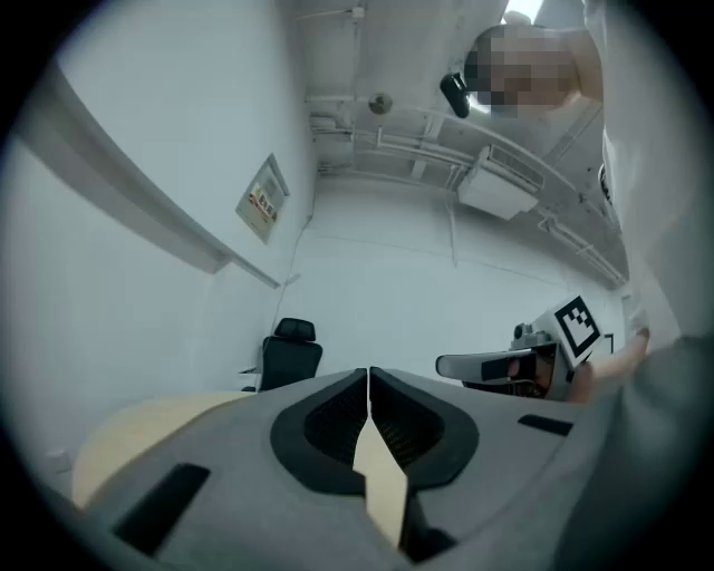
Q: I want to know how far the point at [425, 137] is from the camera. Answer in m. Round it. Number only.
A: 1.47
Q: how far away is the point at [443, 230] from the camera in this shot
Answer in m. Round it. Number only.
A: 1.92
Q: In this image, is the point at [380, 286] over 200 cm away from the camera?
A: no
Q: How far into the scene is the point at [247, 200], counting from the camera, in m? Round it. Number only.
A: 0.91
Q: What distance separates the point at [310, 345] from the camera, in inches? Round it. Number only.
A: 56
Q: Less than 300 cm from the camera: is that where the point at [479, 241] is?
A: yes
